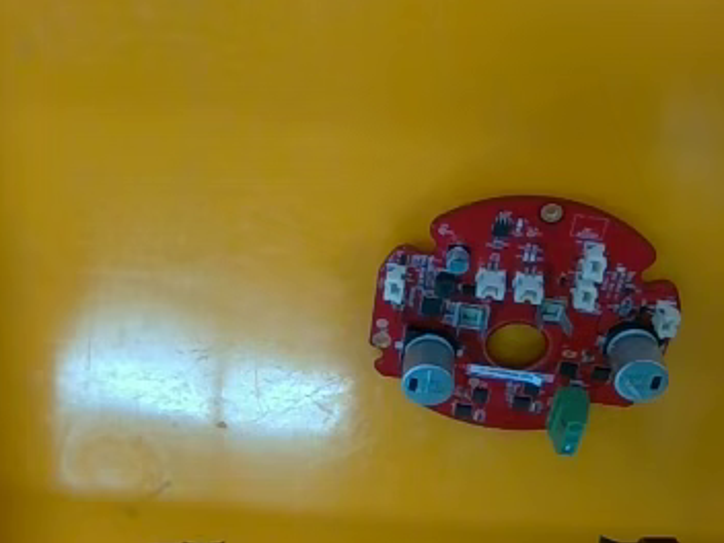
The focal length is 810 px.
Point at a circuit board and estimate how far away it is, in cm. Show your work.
Position in the image: (581, 280)
Opposite edges: (373, 312), (679, 312)
Span in the image = 679 - 373 = 306 px
Real span ≈ 9.2 cm
Distance from the camera = focal length * real span / span in the image = 810 * 9.2 / 306 = 24.4 cm
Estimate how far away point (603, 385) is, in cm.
25.6
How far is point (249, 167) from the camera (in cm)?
23.8
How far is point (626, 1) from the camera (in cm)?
21.9
